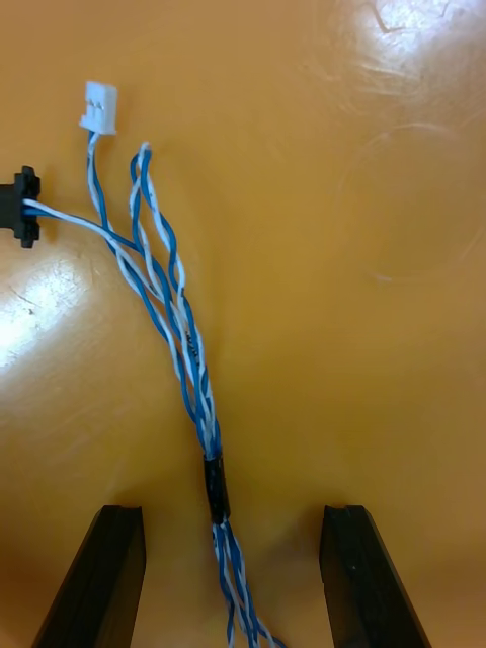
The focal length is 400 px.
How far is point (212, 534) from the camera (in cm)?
10.3
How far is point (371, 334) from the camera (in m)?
0.091
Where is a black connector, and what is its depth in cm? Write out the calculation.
Pixel: (17, 219)
Edges: (20, 173), (20, 239)
Apparent size = 239 − 173 = 66 px
Real size ≈ 1.3 cm
Distance = focal length × real size ÷ apparent size = 400 × 1.3 ÷ 66 = 7.9 cm
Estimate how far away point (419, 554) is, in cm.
10.4
